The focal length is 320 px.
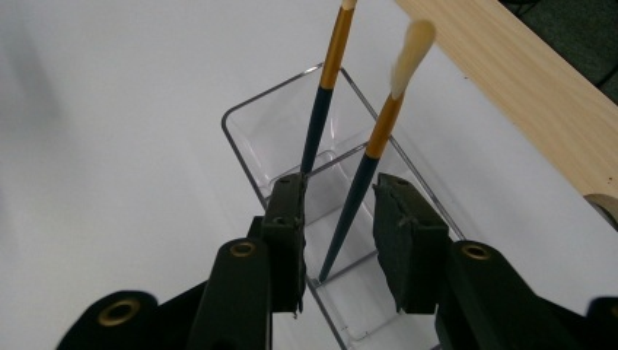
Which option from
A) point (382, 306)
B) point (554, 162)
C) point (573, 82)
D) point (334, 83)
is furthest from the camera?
point (573, 82)

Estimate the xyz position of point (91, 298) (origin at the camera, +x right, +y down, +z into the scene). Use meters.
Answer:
(-0.150, 0.085, 0.217)

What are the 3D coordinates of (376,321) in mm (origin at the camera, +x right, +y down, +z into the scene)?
(44, 93, 202)

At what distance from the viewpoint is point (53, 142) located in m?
0.257

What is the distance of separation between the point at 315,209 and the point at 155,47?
0.208 m

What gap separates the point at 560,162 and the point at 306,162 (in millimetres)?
228

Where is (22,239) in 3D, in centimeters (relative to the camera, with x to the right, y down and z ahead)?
(-21.2, 4.7, 23.3)

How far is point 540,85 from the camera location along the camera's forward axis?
28.7 centimetres

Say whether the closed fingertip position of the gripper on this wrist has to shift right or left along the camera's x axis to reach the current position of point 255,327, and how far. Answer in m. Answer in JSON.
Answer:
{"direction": "left", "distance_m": 0.017}

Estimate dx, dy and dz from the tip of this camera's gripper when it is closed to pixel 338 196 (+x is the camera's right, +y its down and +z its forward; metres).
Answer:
(0.013, 0.006, 0.115)

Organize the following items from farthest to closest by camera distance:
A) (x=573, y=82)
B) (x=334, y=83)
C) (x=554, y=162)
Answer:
(x=573, y=82) → (x=554, y=162) → (x=334, y=83)

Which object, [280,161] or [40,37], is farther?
[40,37]

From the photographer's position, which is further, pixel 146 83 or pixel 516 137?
pixel 146 83

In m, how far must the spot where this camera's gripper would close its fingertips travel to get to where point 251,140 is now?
0.079

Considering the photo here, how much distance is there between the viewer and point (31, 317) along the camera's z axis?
0.707 ft

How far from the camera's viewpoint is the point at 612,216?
242 millimetres

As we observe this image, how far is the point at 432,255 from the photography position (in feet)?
0.243

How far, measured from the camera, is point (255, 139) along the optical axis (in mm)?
176

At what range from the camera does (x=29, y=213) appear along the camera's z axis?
0.784 feet

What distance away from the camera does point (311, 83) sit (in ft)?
0.510

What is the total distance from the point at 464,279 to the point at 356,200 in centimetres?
8.3

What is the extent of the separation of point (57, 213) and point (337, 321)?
8.72 inches

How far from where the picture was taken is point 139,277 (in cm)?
21.9

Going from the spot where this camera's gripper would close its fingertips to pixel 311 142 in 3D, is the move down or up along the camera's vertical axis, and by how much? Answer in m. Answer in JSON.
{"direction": "up", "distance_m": 0.026}

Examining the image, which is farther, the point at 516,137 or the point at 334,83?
the point at 516,137

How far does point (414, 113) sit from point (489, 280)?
211mm

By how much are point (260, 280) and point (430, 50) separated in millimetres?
275
